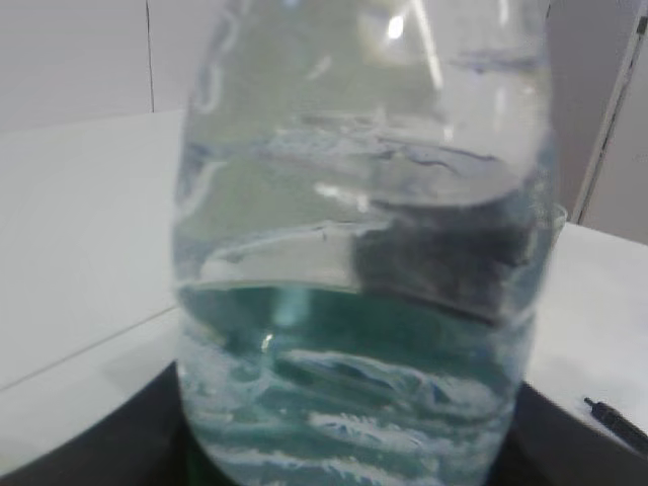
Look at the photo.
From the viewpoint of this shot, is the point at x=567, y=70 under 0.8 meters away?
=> no
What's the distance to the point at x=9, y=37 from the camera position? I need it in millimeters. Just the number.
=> 777
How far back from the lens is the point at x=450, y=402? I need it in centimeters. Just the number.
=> 10.4
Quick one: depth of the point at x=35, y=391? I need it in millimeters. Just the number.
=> 332
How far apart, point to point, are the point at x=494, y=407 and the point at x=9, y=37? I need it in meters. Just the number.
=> 0.922
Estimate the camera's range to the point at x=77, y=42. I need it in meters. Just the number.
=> 0.860
